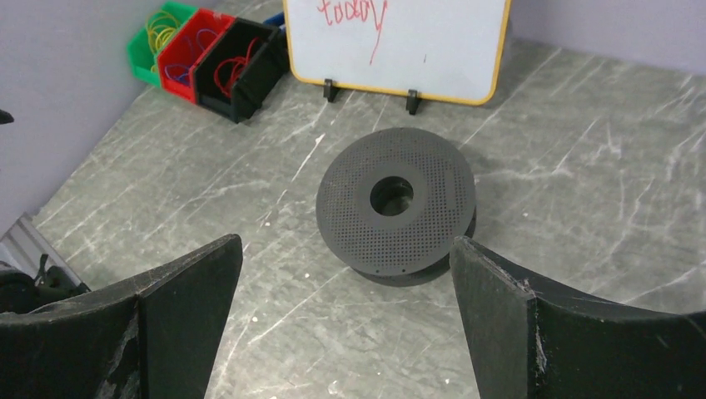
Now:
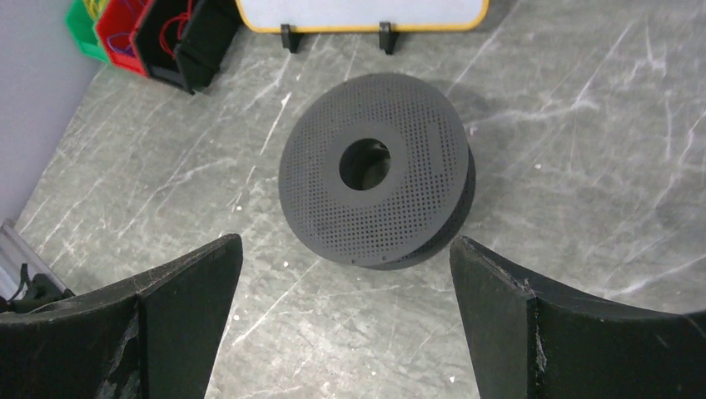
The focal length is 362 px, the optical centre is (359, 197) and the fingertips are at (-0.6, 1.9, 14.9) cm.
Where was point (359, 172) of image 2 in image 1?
[381, 204]
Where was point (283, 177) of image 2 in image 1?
[320, 199]
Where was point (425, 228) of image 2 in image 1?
[439, 249]
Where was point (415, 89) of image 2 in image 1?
[437, 143]
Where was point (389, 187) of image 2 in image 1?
[410, 215]
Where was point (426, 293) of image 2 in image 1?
[430, 308]
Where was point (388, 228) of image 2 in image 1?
[408, 247]
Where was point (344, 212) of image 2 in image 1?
[372, 231]
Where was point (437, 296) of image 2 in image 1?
[439, 311]
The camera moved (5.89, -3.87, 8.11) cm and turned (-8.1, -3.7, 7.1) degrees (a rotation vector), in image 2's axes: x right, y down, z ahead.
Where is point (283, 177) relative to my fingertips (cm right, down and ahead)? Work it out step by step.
In image 1: (320, 199)
Lens distortion: small
Corrected for the turn = (320, 199) rotated by (8.1, 3.7, -7.1) degrees = (341, 151)
Shift in x = 341 − 283 = 58 px
Pixels from centre = 341 − 359 = -18 px
Depth = (focal length × move right − pixels from centre × move ahead) / shift = (362 × 5.89 − (-18) × 8.11) / 58 = (2132.18 − (-145.98)) / 58 = 2278.16 / 58 = 39.3 cm
Right of the camera = (x − centre x) × depth / focal length = (283 − 359) × 39.3 / 362 = -8.3 cm
Down from the camera = (y − centre y) × depth / focal length = (177 − 197) × 39.3 / 362 = -2.2 cm
From the fingertips = (right, down, depth) − fingertips = (-8.3, -2.2, 39.3) − (-0.6, 1.9, 14.9) = (-7.7, -4.1, 24.4) cm
Between the fingers? no
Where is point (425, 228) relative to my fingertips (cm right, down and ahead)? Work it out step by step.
In image 1: (439, 249)
Lens distortion: small
Corrected for the turn = (439, 249) rotated by (8.1, 3.7, -7.1) degrees = (466, 186)
Shift in y = 186 − 228 = -42 px
Pixels from centre = 186 − 197 = -11 px
Depth = (focal length × move down − pixels from centre × move ahead) / shift = (362 × (-3.87) − (-11) × 8.11) / (-42) = (-1400.94 − (-89.21)) / (-42) = -1311.73 / (-42) = 31.2 cm
Right of the camera = (x − centre x) × depth / focal length = (425 − 359) × 31.2 / 362 = 5.7 cm
Down from the camera = (y − centre y) × depth / focal length = (228 − 197) × 31.2 / 362 = 2.7 cm
From the fingertips = (right, down, depth) − fingertips = (5.7, 2.7, 31.2) − (-0.6, 1.9, 14.9) = (6.3, 0.8, 16.3) cm
Between the fingers? no
